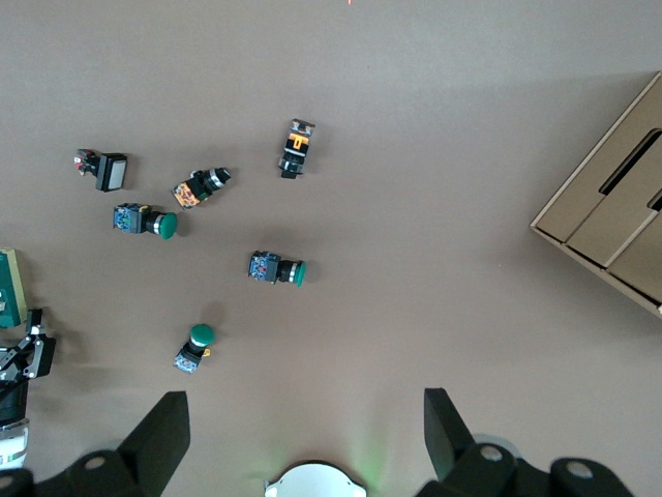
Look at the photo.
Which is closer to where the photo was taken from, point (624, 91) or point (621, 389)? point (624, 91)
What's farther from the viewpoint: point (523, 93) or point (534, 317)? point (534, 317)
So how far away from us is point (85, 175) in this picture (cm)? 56.2 cm
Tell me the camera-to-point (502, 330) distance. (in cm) 62.9 cm
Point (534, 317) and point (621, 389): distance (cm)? 21.5 cm
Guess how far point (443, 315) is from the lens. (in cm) 62.3 cm
